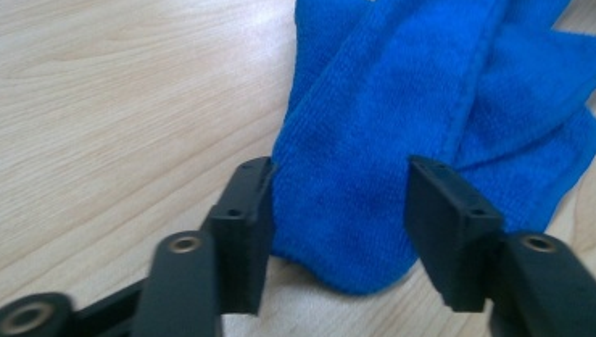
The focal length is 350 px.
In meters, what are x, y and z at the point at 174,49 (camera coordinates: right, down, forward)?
(-0.069, -0.067, 0.196)

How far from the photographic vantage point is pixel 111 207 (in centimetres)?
14.2

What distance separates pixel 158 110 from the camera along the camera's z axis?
0.171 meters

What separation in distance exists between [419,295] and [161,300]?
98 millimetres

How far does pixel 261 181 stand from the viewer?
87 millimetres

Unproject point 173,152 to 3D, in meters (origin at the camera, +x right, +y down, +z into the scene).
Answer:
(-0.056, -0.007, 0.157)

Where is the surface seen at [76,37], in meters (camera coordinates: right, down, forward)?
(-0.127, -0.075, 0.200)

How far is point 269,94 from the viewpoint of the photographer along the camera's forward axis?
0.178 meters

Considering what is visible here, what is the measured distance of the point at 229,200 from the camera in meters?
0.078

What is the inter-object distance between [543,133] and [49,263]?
0.683ft

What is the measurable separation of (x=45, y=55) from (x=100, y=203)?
0.107 metres

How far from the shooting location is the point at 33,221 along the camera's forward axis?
0.138 meters

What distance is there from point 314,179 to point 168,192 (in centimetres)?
6.4

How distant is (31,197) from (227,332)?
9.9 centimetres

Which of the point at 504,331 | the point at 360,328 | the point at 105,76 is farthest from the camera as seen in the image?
the point at 105,76

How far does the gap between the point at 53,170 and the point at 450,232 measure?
6.22 inches

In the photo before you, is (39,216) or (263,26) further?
(263,26)

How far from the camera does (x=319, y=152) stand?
0.129 metres

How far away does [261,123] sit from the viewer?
167 mm

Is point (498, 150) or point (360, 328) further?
point (498, 150)

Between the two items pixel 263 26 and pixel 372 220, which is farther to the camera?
pixel 263 26

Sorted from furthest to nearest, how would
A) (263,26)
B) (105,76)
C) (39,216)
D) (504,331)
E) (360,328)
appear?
(263,26) → (105,76) → (39,216) → (360,328) → (504,331)

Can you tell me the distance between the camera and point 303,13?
0.589ft
